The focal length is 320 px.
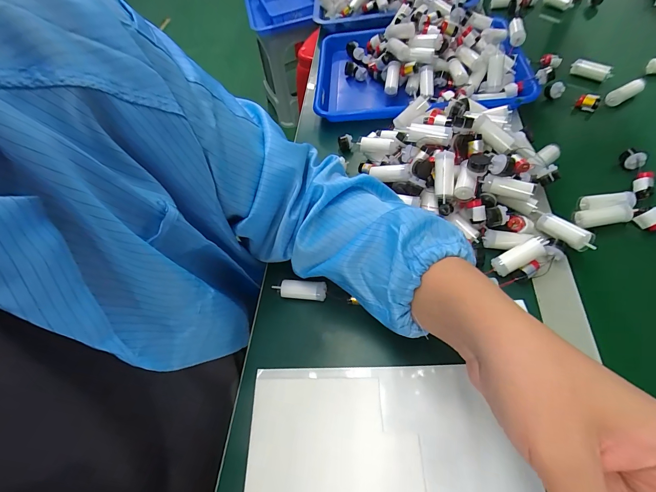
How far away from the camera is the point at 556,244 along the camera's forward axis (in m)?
0.334

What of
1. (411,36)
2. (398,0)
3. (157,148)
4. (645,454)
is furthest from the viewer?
(398,0)

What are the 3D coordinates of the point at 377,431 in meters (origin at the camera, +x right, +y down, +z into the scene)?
(0.044, 0.164, 0.281)

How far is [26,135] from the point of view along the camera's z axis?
0.140 meters

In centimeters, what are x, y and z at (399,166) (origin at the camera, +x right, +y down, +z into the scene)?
(8.7, -9.7, 38.8)

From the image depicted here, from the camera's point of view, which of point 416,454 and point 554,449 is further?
point 416,454

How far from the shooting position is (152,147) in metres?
0.196

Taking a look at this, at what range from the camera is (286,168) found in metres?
0.273

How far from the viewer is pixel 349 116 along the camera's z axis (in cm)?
49.1

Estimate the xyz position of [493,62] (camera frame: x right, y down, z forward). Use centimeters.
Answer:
(24.6, -27.4, 47.4)

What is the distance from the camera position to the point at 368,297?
276mm

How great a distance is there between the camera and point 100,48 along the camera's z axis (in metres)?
0.168

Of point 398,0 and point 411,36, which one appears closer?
point 411,36

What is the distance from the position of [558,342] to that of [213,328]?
0.780 ft

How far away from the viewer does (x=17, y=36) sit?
0.479 ft

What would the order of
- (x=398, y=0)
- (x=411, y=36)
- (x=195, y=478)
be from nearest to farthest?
(x=195, y=478), (x=411, y=36), (x=398, y=0)

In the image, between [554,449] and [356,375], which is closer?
[554,449]

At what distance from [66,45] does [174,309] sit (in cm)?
16.0

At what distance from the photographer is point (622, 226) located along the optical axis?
367 millimetres

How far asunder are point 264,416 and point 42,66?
0.295m

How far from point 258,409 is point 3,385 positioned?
7.74 inches

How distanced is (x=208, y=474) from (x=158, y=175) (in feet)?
1.050

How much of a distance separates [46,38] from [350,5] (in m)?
0.656
